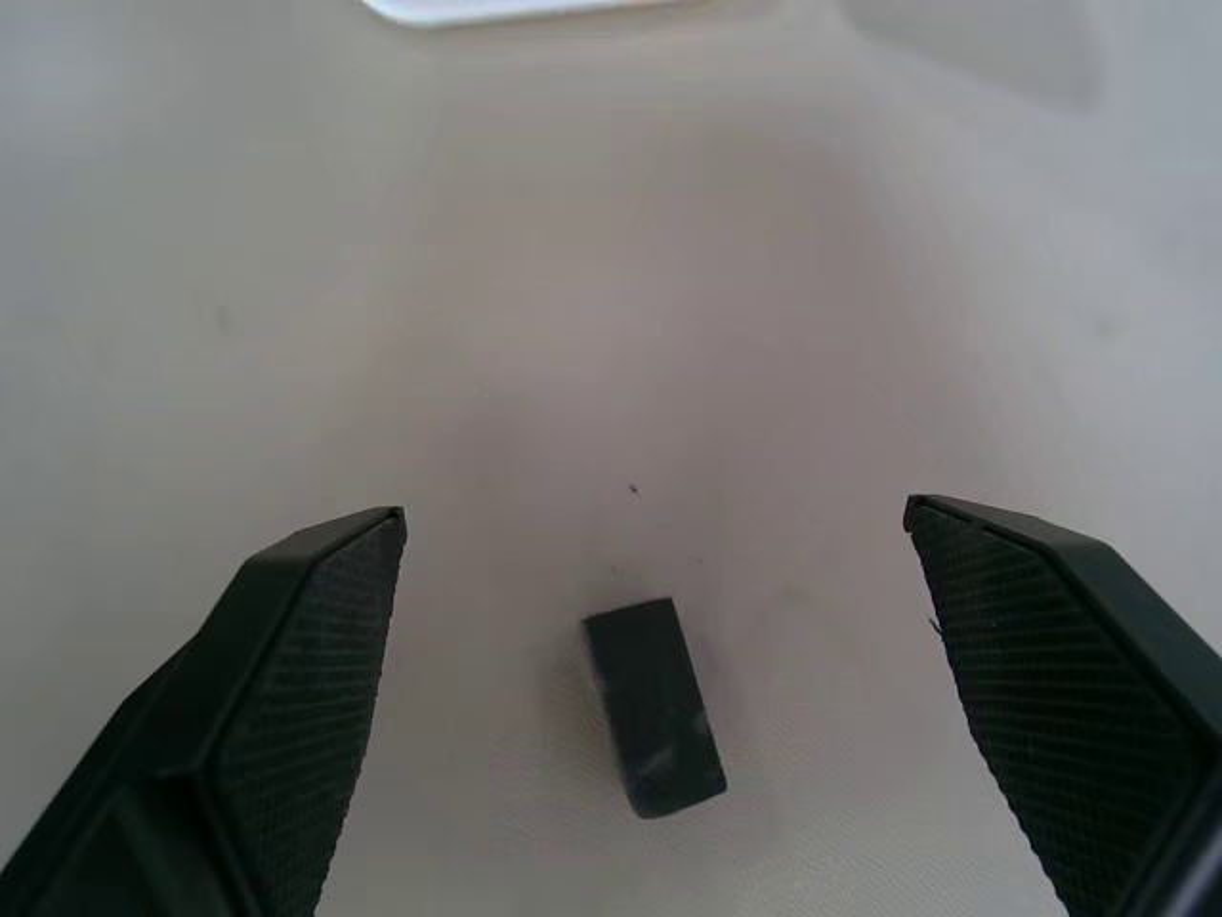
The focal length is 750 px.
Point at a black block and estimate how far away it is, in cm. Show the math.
Location: (653, 707)
Opposite edges: (623, 607), (683, 809)
Size in pixels = sqrt((683 - 623)^2 + (809 - 607)^2) = 211 px
Actual size: about 3.0 cm
Depth = focal length * actual size / size in pixels = 750 * 3.0 / 211 = 10.7 cm
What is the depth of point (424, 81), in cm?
15.8
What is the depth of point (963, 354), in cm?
14.7
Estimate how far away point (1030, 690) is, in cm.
7.5
